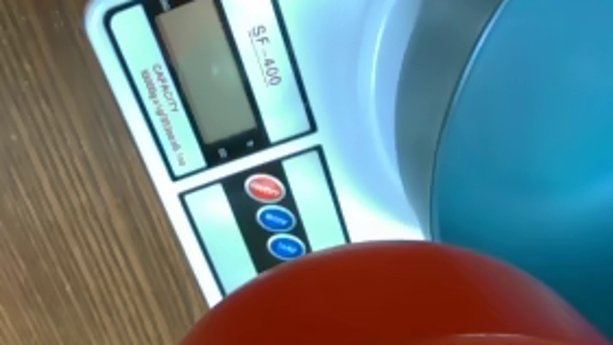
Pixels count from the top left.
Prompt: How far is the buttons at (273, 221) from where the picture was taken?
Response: The camera is 278mm from the buttons at (273, 221).

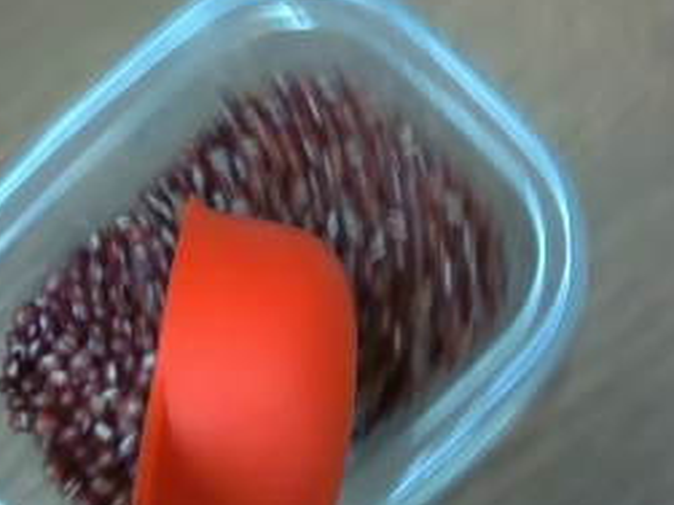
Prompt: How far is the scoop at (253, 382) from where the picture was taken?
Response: The camera is 122mm from the scoop at (253, 382).

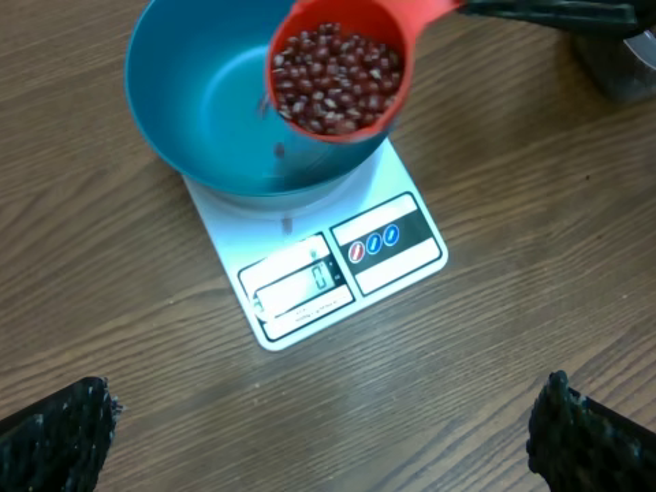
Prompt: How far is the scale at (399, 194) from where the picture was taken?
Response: The camera is 331mm from the scale at (399, 194).

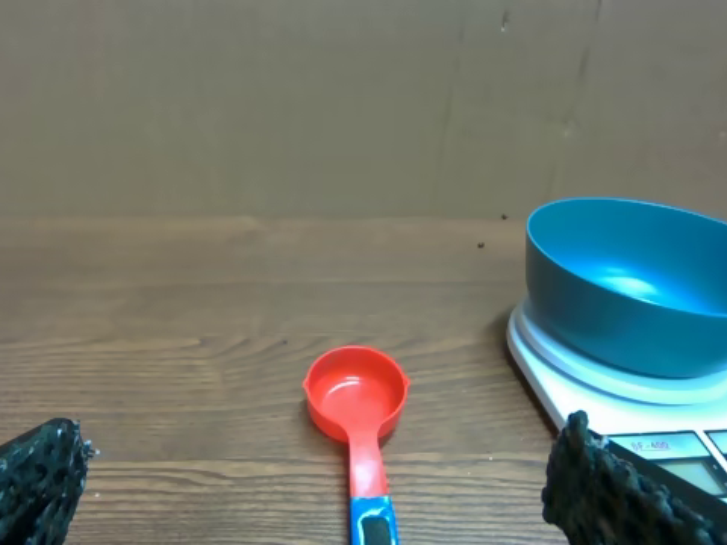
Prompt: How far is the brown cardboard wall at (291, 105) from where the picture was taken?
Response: The camera is 546mm from the brown cardboard wall at (291, 105).

